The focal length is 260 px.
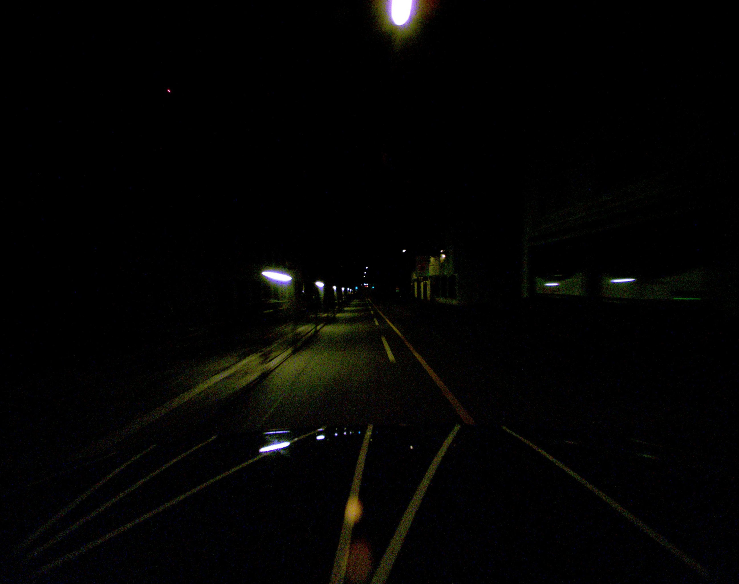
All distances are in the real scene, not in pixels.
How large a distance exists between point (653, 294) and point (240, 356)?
38.9ft

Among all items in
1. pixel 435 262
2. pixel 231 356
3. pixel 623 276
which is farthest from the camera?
pixel 435 262

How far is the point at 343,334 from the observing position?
10344mm

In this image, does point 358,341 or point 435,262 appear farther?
point 435,262

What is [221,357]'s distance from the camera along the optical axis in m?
7.05

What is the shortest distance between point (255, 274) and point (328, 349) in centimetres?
2460

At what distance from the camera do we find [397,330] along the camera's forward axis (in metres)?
10.8

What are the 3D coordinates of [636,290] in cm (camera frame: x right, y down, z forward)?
(816, -13, 798)

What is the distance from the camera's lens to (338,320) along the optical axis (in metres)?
15.2

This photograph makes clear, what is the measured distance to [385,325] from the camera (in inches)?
483

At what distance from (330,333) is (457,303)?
15493 mm

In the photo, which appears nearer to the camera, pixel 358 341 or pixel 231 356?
pixel 231 356

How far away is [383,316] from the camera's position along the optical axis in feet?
54.5

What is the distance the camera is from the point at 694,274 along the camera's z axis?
6.56 metres

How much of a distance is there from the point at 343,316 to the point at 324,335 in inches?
307

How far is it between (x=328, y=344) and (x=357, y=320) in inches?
249

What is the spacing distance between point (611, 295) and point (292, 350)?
1067cm

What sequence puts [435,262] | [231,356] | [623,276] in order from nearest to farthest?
[231,356] < [623,276] < [435,262]

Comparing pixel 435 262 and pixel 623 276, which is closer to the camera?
pixel 623 276

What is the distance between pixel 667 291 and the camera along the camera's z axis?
23.6 ft

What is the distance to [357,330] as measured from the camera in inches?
440

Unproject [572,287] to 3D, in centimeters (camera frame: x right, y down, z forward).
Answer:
(813, -30, 1045)

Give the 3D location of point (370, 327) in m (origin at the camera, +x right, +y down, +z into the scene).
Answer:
(0.00, 1.49, 11.79)
